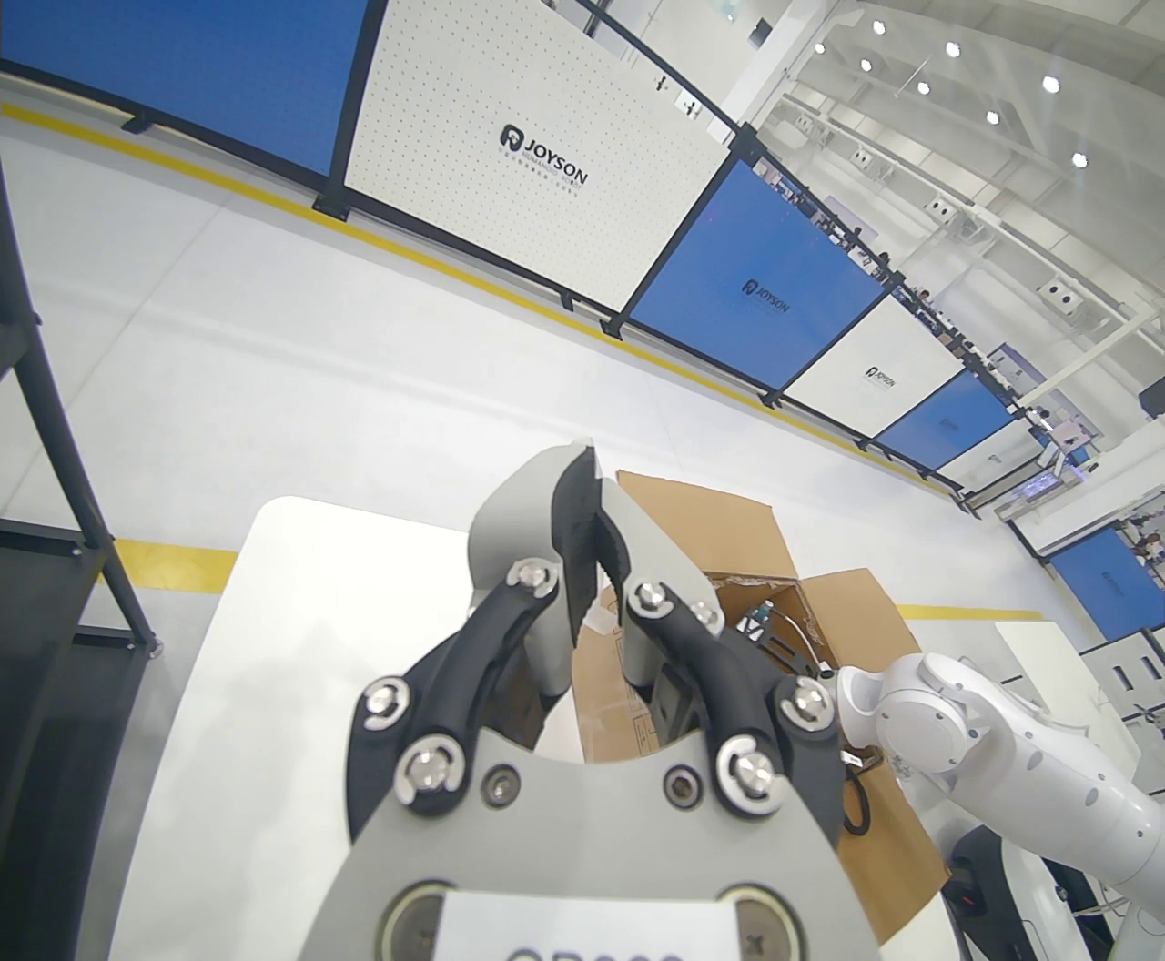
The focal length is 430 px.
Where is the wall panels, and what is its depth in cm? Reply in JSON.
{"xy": [538, 172], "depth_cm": 185.2}
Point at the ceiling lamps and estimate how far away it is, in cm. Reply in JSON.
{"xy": [925, 86], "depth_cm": 394.7}
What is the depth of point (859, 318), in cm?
265.5
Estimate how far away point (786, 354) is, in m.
2.829
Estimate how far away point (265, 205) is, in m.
1.689
